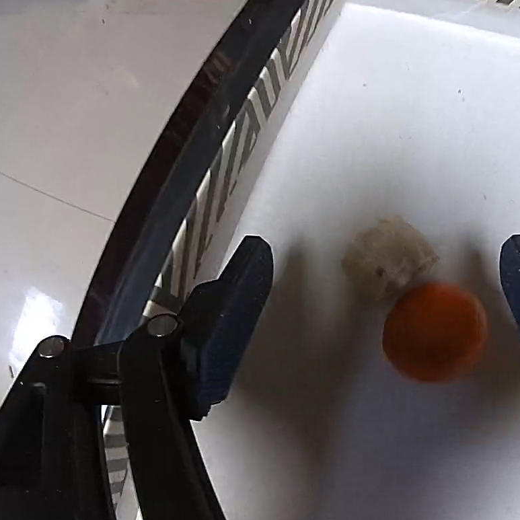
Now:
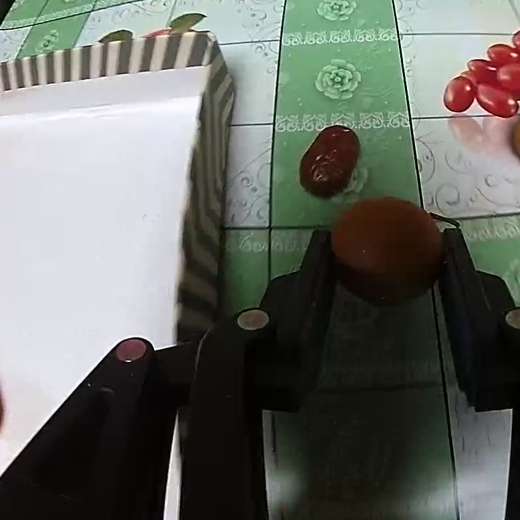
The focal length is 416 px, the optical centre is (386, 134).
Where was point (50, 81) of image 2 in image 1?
out of view
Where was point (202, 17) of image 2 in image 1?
out of view
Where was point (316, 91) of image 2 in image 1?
out of view
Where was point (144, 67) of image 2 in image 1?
out of view
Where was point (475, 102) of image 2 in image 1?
out of view
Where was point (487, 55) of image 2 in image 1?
out of view
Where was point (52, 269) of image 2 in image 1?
out of view
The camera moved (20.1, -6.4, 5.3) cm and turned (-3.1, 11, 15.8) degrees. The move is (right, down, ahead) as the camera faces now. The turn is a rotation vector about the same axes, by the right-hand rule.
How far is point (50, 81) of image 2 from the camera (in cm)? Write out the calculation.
Same point in image 1: out of view, so can't triangulate
Depth ≈ 15.3 cm
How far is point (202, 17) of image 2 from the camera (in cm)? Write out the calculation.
Same point in image 1: out of view, so can't triangulate
Depth ≈ 20.7 cm
